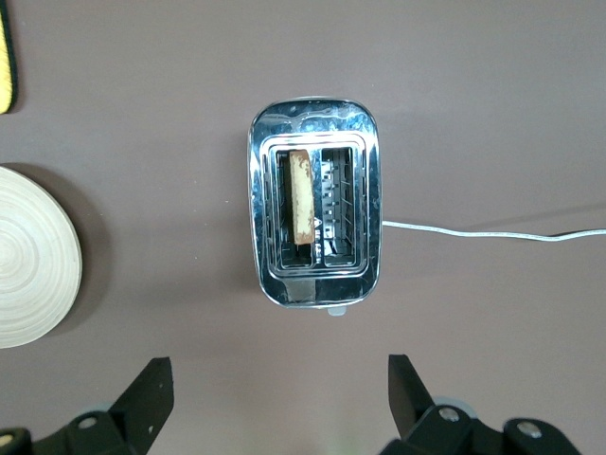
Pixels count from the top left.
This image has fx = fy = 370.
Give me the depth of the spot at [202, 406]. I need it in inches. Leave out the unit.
26.4
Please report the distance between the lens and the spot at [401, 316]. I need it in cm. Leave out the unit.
64.3
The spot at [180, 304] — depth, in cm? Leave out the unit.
63.5
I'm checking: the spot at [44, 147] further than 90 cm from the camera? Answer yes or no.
no
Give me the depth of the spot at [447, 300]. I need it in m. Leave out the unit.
0.639
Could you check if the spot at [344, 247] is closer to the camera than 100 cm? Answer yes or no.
yes
